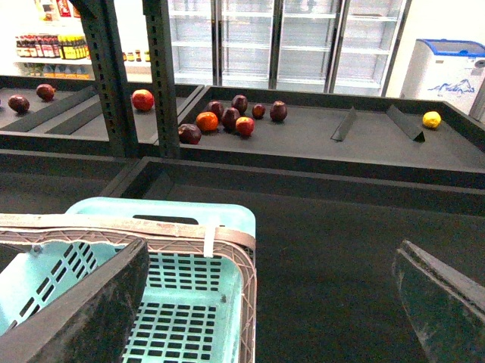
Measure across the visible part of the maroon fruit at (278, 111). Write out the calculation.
Real size ~ 8.8 cm
Opposite edges: (278, 100), (278, 121)
Size in the image = 121 - 100 = 21 px
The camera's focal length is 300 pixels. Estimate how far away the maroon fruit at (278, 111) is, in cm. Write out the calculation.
Distance from the camera = focal length * real size / size in the image = 300 * 8.8 / 21 = 125.7 cm
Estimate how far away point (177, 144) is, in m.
0.88
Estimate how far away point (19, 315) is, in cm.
34.4
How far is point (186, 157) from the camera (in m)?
0.94
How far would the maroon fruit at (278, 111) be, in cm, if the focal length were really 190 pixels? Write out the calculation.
Distance from the camera = focal length * real size / size in the image = 190 * 8.8 / 21 = 79.6 cm
